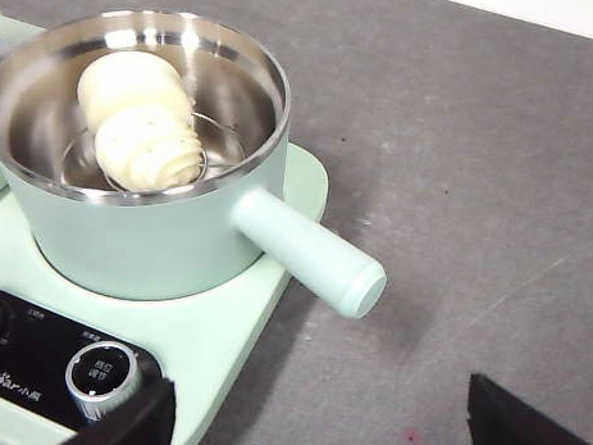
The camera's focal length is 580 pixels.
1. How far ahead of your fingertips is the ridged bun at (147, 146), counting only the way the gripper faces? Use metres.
0.202 metres
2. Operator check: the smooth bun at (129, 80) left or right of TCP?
left
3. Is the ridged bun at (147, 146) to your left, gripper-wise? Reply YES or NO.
YES
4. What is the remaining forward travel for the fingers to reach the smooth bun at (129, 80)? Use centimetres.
24.4 centimetres
